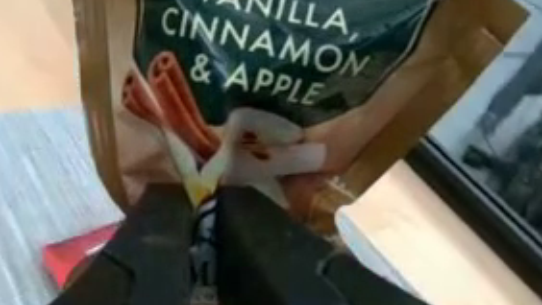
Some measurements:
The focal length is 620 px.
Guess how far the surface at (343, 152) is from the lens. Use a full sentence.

Along the camera's viewing axis, the surface at (343, 152) is 115 mm out.

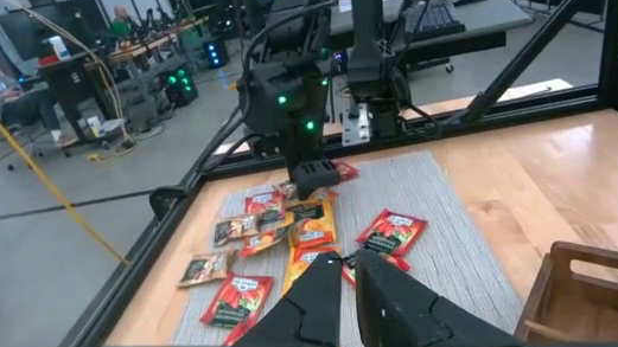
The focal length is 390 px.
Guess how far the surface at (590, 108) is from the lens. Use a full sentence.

Along the camera's viewing axis, the surface at (590, 108) is 624 mm out.

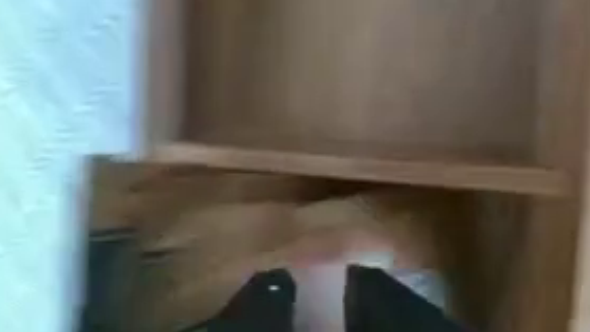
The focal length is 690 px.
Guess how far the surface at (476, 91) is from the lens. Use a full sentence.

Along the camera's viewing axis, the surface at (476, 91) is 152 mm out.

